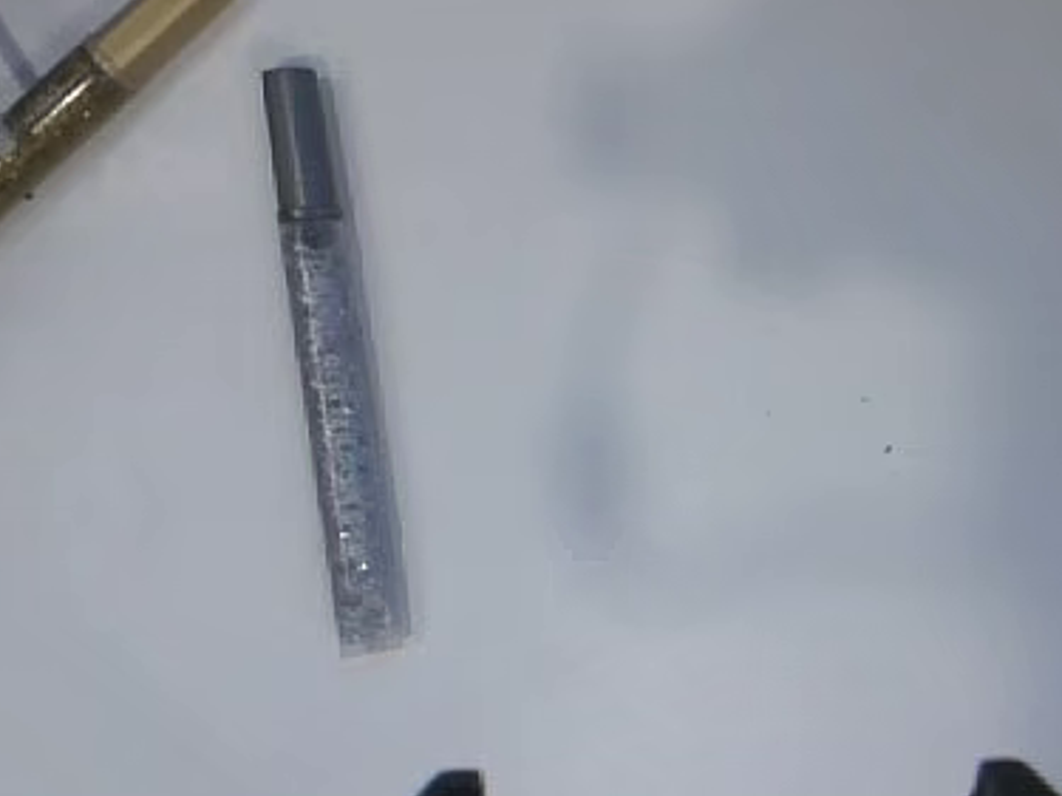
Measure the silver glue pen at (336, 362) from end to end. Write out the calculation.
Physical size ≈ 13.0 cm
Edges: (294, 67), (378, 650)
Apparent size = √((378 − 294)² + (650 − 67)²) = 589 px
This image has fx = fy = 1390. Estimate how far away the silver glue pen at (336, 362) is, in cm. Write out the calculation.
Distance from the camera = focal length × physical size ÷ apparent size = 1390 × 13.0 ÷ 589 = 30.7 cm
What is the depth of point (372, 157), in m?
0.313
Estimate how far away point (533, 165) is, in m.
0.312
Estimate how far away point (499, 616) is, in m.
0.326
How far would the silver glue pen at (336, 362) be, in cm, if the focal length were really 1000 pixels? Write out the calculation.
Distance from the camera = focal length × physical size ÷ apparent size = 1000 × 13.0 ÷ 589 = 22.1 cm
